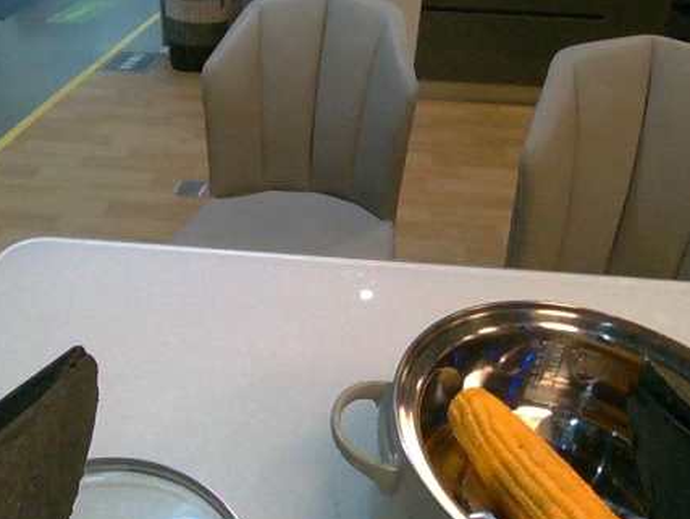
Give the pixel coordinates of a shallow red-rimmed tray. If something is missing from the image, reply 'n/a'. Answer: n/a
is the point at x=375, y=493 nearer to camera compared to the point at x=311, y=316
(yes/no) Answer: Yes
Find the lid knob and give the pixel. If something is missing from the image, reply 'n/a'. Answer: n/a
